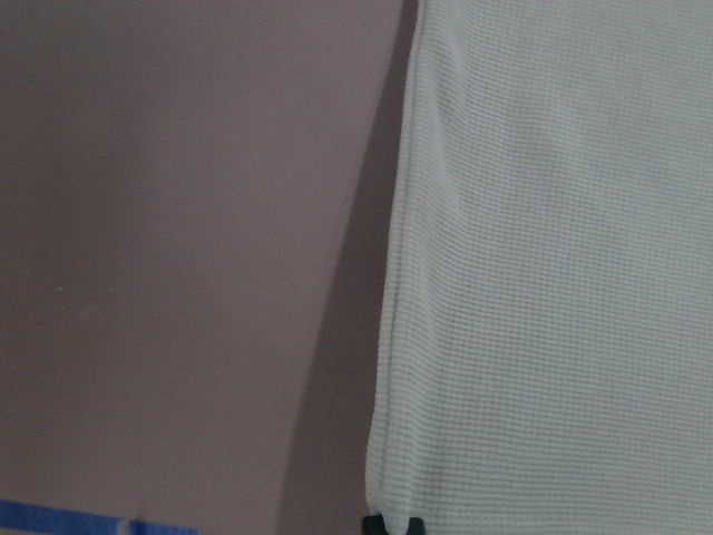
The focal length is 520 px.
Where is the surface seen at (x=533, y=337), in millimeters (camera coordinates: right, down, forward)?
(69, 26, 204)

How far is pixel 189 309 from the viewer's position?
0.647ft

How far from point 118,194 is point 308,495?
5.33 inches

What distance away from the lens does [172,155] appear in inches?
7.85

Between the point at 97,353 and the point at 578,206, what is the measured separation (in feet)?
0.640

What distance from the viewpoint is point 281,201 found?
20.1 centimetres

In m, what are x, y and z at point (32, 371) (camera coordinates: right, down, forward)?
(-0.121, 0.038, 0.192)

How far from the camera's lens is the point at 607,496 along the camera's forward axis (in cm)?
20.2

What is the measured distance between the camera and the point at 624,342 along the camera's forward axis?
0.676 feet

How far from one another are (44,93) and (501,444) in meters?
0.221

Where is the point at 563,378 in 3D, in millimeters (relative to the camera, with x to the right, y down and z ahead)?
(81, 42, 204)

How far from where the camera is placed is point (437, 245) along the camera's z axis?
20.0 cm

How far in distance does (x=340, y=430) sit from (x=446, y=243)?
0.272 ft

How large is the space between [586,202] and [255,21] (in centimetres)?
15.0

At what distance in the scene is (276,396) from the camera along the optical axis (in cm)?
19.8

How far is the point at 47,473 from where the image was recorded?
0.627ft

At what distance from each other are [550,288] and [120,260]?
0.547 ft

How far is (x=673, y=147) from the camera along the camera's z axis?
21.1 cm
